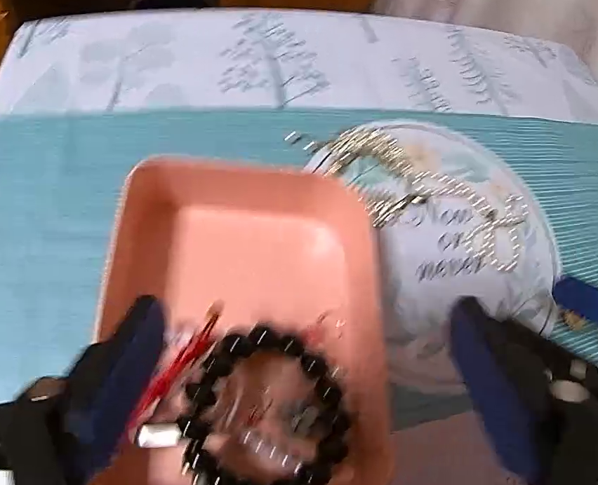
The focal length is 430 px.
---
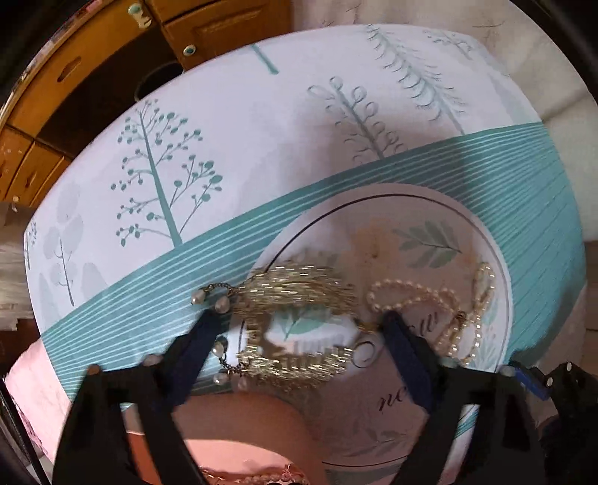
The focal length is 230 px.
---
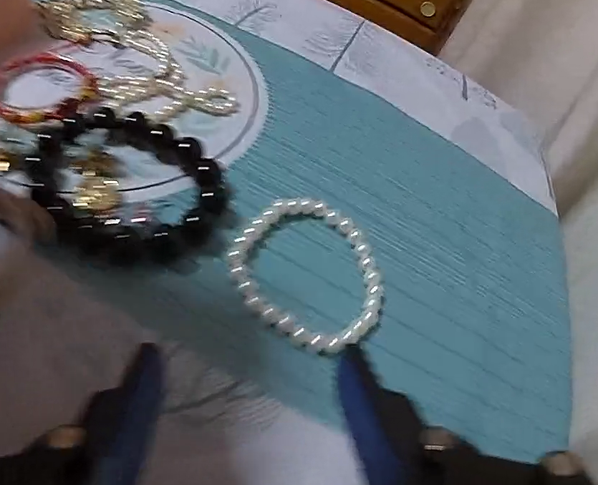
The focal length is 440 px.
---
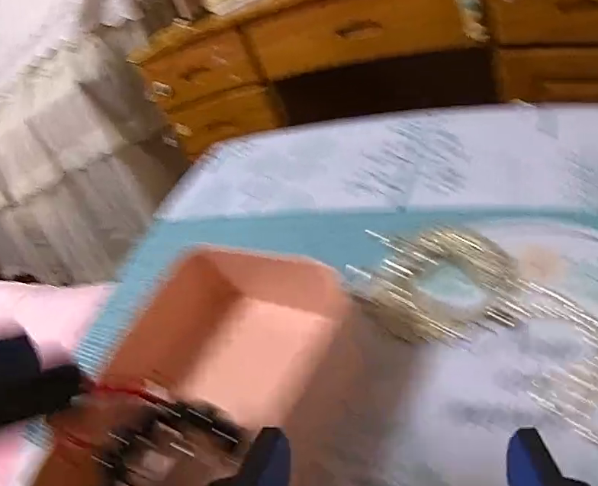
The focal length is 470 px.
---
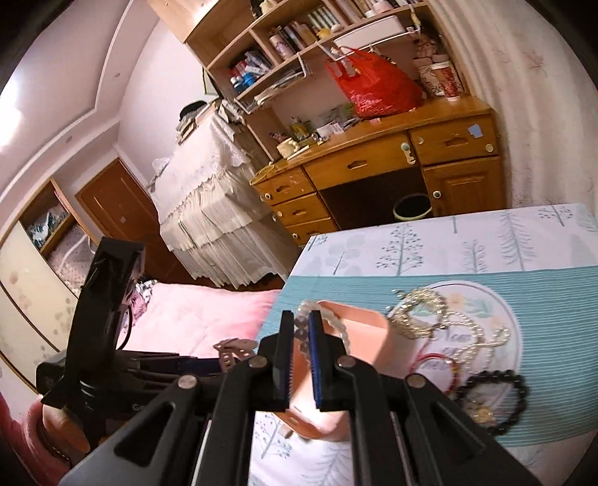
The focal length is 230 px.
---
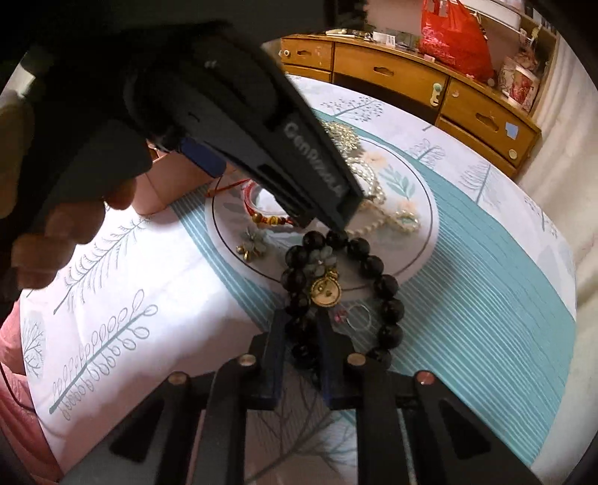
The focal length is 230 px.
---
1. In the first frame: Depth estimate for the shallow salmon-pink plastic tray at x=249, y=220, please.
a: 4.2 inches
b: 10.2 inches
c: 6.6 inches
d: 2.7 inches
b
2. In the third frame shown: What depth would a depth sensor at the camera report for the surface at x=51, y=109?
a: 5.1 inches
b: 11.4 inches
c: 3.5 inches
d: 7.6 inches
d
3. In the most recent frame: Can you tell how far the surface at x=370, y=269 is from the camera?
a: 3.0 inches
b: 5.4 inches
b
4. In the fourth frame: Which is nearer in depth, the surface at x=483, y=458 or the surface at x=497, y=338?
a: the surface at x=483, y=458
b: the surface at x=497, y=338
a
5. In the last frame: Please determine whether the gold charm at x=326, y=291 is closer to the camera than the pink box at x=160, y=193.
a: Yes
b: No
a
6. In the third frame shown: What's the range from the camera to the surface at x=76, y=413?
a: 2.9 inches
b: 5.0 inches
b
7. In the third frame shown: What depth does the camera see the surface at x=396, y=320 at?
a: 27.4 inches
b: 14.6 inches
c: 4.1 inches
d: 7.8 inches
d
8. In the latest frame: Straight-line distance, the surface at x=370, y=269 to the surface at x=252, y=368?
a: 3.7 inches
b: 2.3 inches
a
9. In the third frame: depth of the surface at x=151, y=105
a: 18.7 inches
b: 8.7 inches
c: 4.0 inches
b
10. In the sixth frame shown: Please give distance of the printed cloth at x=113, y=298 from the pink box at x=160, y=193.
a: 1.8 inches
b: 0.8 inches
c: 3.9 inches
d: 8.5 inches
c
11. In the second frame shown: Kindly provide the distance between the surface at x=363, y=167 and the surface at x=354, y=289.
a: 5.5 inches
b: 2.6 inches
b
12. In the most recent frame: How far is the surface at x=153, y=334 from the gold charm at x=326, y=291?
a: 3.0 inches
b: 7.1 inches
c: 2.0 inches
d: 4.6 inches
d
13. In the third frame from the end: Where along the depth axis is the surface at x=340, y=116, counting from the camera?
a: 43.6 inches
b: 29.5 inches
a
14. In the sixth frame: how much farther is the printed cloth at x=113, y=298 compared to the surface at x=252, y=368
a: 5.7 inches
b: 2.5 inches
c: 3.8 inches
b
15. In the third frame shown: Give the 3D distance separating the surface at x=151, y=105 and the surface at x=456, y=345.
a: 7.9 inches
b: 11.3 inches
a
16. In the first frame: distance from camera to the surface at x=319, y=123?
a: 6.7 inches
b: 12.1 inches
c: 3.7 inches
b
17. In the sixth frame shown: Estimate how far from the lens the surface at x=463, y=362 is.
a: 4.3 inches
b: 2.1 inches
a
